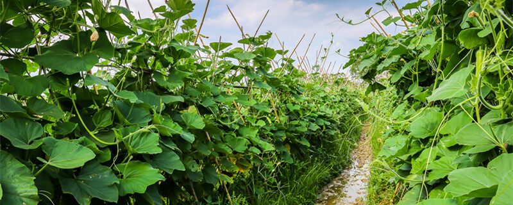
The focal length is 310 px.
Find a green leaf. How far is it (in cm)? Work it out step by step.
Location: (70, 57)
Edges: (35, 56), (96, 63)
Apparent span = √((96 - 35)² + (63 - 56)²) = 61 px
True span ≈ 24.5 cm
Distance = focal length × true span / apparent span = 310 × 24.5 / 61 = 124.5 cm
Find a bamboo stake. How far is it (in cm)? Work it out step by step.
Location: (290, 56)
Edges: (277, 77), (305, 33)
Apparent span = √((305 - 277)² + (77 - 33)²) = 52 px
True span ≈ 51.5 cm
Distance = focal length × true span / apparent span = 310 × 51.5 / 52 = 307.0 cm
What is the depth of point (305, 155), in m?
3.56
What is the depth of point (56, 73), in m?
1.26
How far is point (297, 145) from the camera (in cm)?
336.4
